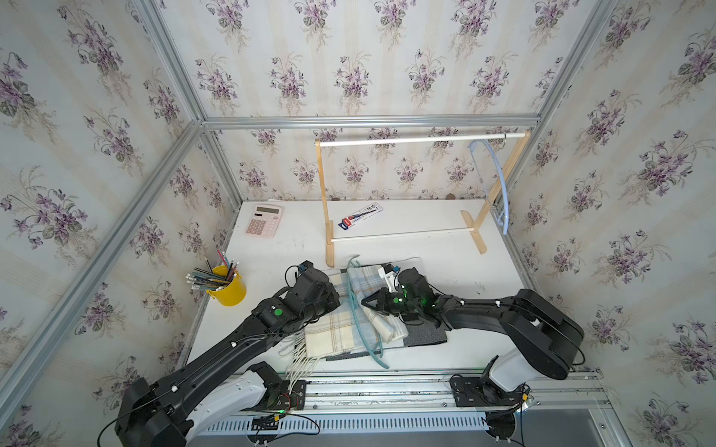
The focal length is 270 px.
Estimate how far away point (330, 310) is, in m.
0.69
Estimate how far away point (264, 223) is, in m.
1.13
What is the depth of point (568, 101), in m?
0.88
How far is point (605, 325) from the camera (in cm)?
76.0
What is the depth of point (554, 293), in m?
0.94
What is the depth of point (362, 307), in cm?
83.1
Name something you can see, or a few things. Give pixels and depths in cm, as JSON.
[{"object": "yellow pencil cup", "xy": [235, 294], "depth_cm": 88.6}, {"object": "pink calculator", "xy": [263, 221], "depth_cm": 113.1}]
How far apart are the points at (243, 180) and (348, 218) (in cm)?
49.5
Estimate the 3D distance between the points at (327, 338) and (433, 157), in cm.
79.7
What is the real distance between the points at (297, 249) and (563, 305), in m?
0.96
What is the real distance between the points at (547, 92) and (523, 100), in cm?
7.1
